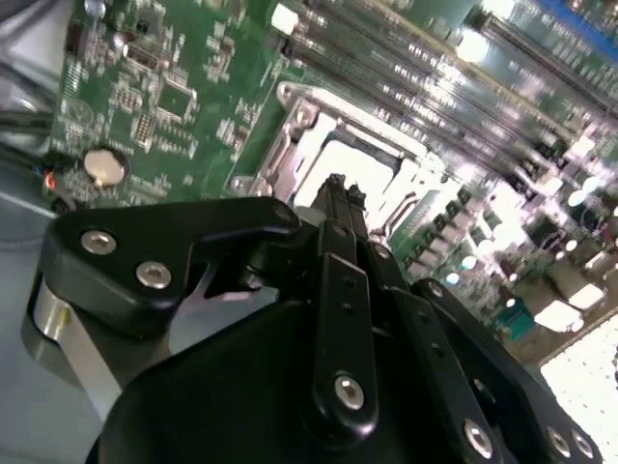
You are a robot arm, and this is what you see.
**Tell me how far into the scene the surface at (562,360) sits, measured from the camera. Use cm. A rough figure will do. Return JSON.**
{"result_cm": 22}

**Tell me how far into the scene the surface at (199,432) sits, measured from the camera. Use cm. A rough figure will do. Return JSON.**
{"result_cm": 5}

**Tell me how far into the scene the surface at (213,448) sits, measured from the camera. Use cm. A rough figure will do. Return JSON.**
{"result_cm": 5}

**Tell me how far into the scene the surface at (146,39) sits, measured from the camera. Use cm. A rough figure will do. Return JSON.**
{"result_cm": 17}

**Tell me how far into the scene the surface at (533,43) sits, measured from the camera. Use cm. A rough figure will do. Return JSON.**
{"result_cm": 16}

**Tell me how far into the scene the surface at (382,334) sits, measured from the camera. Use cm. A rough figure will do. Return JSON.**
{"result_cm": 9}

